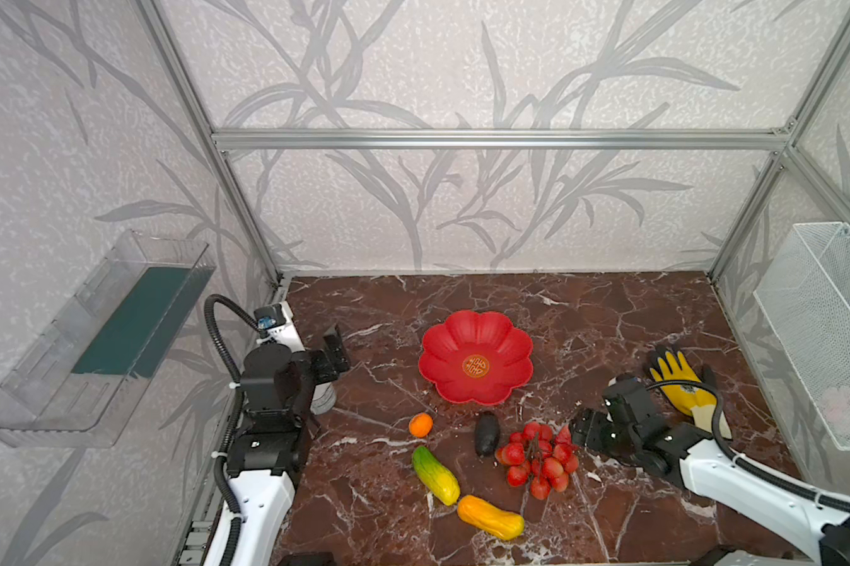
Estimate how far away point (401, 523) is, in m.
0.84
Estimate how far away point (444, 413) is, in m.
0.98
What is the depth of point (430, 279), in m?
1.23
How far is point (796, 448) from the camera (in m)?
0.98
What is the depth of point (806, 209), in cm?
96.2
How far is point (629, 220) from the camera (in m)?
1.16
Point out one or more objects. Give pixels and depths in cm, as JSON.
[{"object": "yellow orange fake squash", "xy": [506, 524], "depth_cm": 80.0}, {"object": "dark fake avocado", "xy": [487, 425], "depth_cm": 92.6}]
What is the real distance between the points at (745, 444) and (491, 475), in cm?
52.0
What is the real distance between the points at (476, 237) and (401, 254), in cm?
20.7
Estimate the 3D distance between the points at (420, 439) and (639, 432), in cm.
44.6
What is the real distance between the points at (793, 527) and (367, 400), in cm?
76.7
